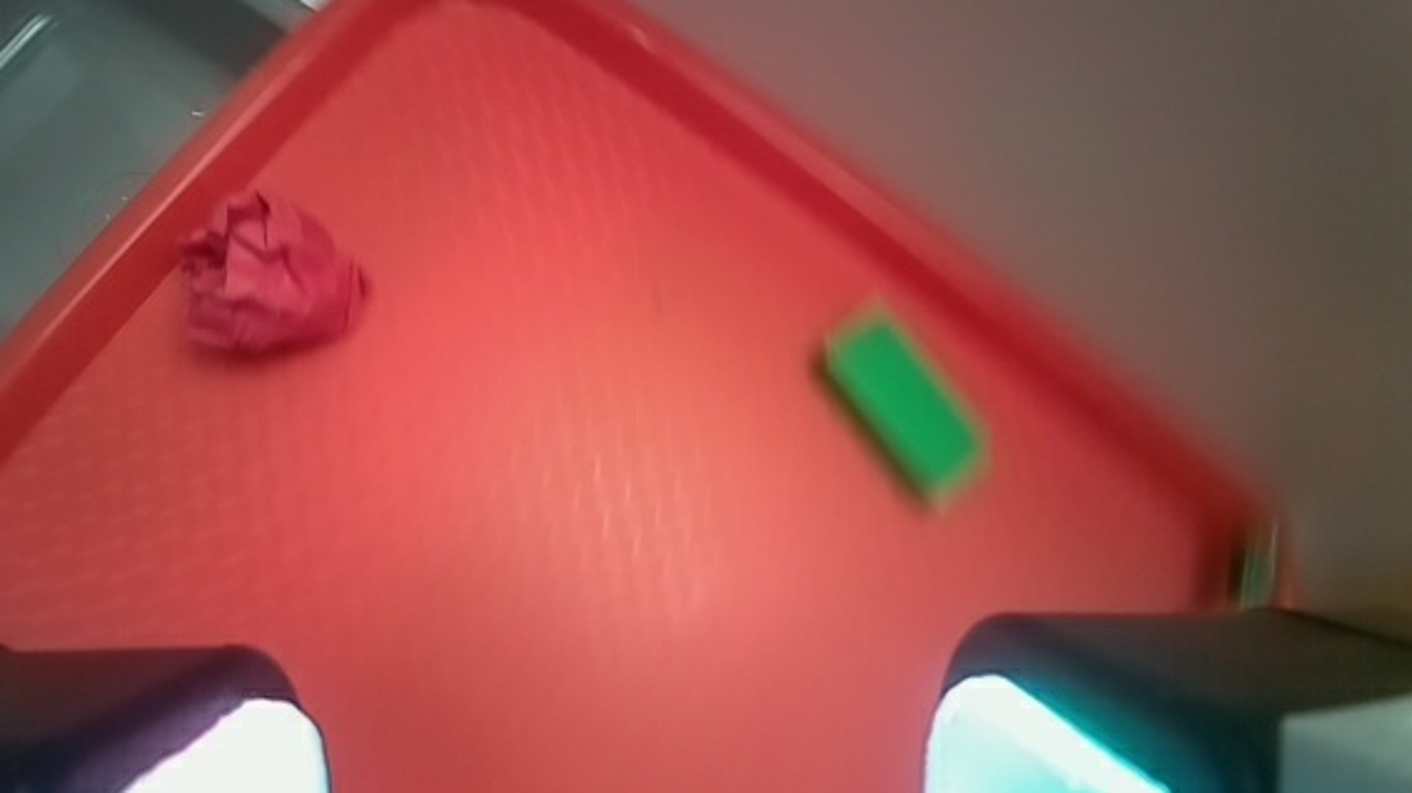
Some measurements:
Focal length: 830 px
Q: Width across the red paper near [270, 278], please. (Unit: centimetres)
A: 4.6
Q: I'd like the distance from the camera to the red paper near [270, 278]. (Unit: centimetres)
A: 22.1
